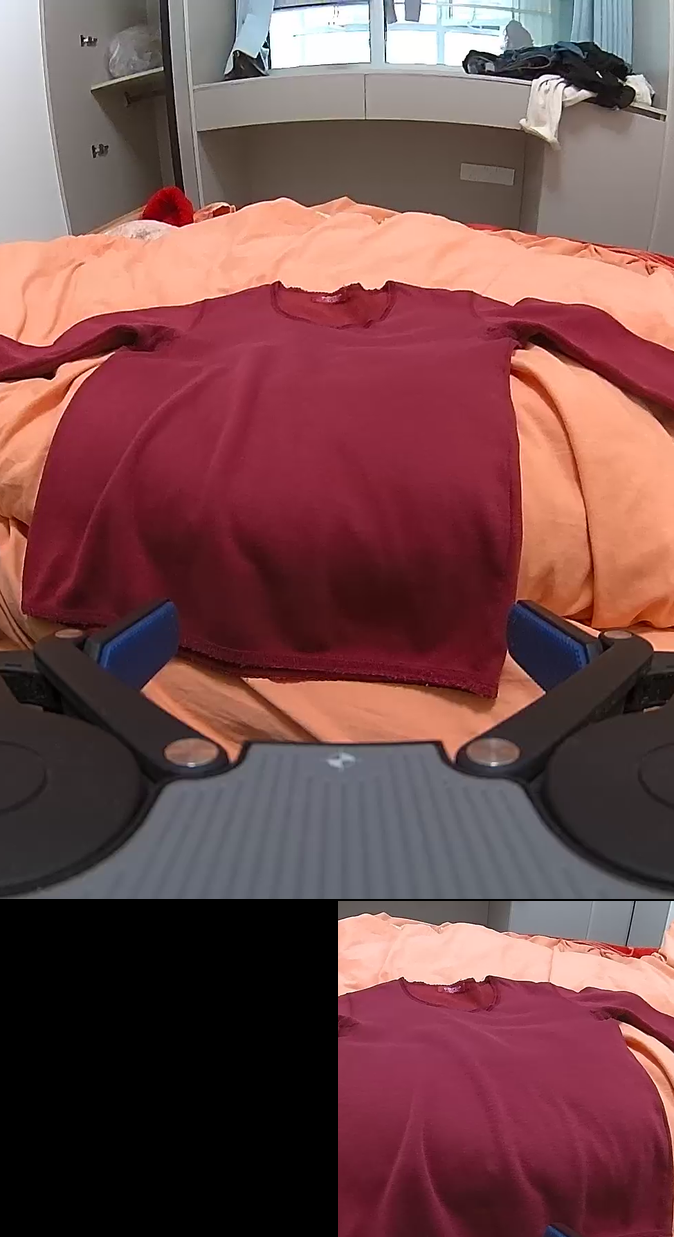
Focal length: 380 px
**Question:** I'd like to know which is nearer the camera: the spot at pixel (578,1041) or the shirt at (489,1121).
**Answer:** the shirt at (489,1121)

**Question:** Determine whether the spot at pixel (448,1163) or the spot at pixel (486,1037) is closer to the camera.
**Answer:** the spot at pixel (448,1163)

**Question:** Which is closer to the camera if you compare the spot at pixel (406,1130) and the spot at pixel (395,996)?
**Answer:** the spot at pixel (406,1130)

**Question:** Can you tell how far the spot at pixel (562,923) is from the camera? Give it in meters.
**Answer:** around 2.29 m

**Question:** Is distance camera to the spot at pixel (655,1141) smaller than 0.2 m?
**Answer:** no

